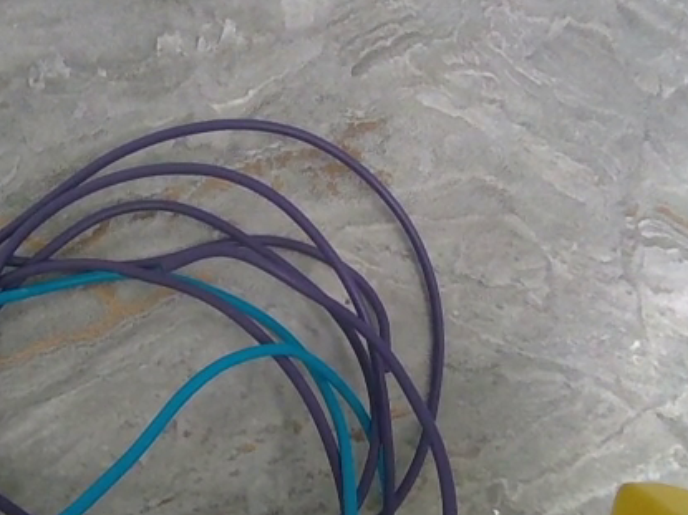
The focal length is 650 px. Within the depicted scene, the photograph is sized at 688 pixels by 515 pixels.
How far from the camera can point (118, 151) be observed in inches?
4.41

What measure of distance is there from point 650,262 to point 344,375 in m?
0.068

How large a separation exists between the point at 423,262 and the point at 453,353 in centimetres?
1.8

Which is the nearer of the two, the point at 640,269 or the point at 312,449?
the point at 312,449

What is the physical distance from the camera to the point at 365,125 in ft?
0.416

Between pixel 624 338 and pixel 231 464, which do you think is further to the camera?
pixel 624 338

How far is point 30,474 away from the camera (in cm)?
10.0

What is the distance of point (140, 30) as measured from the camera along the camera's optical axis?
118 mm

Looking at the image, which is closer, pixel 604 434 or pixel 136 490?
pixel 136 490

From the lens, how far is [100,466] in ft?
0.339

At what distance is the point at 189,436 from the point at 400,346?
1.61 inches

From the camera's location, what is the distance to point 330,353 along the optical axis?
117mm

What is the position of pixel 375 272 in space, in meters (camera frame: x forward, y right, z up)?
(0.122, 0.006, -0.003)

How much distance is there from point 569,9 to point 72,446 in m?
0.131

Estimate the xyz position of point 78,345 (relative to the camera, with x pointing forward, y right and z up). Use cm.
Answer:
(10.6, -4.5, -1.5)

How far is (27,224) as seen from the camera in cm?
10.6

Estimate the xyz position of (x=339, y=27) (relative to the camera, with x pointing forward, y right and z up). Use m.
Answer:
(0.129, -0.001, 0.045)

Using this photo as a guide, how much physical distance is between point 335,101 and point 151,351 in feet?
0.191

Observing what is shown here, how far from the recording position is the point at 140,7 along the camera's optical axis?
11.9 cm

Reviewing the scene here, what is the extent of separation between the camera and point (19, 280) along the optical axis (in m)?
0.104

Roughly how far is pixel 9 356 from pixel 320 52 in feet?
0.262
